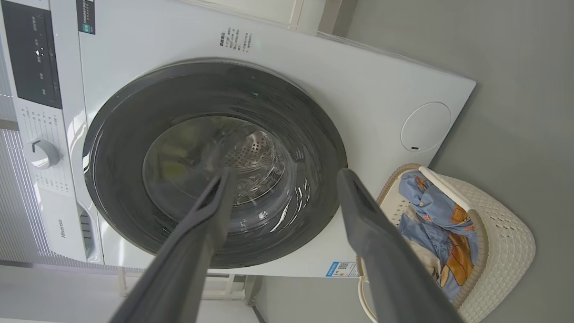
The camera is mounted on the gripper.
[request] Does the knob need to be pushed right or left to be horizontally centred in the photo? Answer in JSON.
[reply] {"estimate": "right"}
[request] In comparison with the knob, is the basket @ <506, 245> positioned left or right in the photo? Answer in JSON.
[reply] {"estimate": "right"}
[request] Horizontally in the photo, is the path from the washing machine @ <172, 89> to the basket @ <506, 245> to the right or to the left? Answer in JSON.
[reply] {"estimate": "right"}
